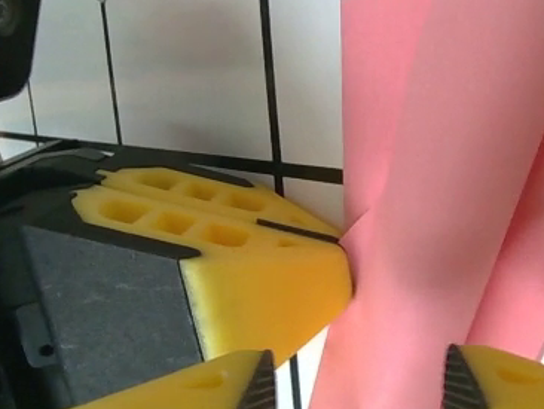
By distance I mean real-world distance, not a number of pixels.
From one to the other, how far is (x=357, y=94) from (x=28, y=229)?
0.075 meters

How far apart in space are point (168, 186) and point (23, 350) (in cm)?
5.0

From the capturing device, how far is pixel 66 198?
0.459 ft

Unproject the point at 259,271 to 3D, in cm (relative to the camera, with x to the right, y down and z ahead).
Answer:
(-0.2, 1.4, 12.5)

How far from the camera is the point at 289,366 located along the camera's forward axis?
0.180m

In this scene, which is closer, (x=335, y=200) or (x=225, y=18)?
(x=335, y=200)

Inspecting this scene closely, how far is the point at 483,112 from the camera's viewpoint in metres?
0.096

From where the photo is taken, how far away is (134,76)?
0.220m

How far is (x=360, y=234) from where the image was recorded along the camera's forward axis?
138mm

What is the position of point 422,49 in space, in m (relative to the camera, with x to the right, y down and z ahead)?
(0.027, -0.028, 0.102)

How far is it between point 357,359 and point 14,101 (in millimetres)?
271

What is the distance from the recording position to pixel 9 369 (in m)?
0.144

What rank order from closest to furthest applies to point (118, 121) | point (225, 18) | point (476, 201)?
point (476, 201) → point (225, 18) → point (118, 121)

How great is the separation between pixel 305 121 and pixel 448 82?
56mm

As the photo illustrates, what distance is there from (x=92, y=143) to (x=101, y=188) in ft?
0.402

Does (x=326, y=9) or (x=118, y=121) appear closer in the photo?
(x=326, y=9)

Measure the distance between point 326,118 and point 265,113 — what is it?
0.024 meters

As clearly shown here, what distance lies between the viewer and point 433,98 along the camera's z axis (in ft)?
0.336

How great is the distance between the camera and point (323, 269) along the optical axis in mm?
133

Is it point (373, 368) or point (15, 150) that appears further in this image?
point (15, 150)

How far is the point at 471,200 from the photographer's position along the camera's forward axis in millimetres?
103

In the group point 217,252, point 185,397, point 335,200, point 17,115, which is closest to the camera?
point 185,397

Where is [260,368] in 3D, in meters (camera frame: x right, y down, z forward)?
(-0.001, 0.023, 0.086)
